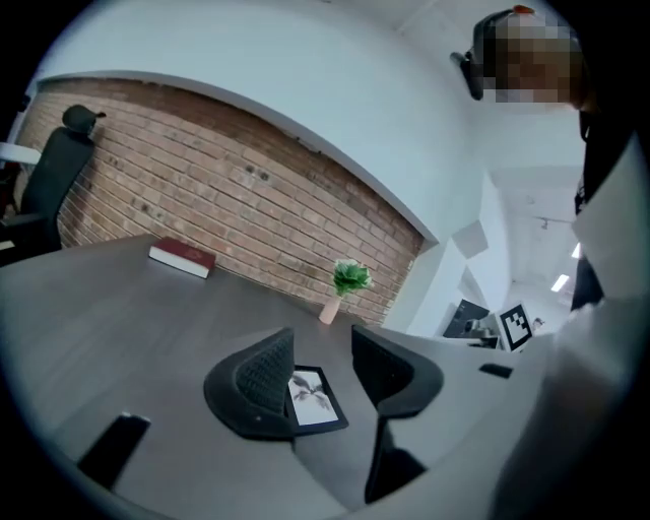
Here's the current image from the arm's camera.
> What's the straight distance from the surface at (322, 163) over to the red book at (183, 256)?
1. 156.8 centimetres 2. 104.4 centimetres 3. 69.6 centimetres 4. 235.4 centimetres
3. 69.6 centimetres
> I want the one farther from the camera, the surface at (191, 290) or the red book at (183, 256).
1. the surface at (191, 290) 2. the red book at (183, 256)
2. the red book at (183, 256)
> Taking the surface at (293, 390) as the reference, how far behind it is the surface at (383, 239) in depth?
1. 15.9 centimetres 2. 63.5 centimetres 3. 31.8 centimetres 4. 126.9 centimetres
2. 63.5 centimetres
